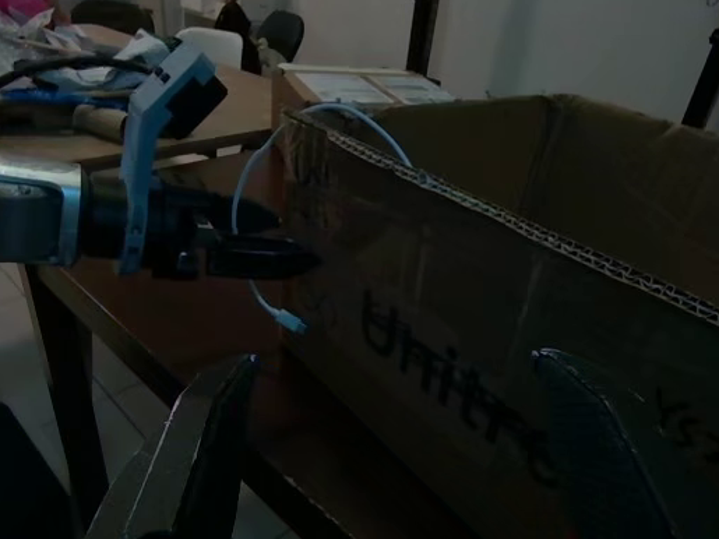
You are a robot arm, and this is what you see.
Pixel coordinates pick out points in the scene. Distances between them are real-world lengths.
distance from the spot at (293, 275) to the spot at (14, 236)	15.7 centimetres
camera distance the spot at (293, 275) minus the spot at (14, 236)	6.4 centimetres
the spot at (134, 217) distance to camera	32.6 centimetres
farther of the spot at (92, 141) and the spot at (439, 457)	the spot at (92, 141)
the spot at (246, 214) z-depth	38.5 centimetres
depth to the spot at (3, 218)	29.1 centimetres
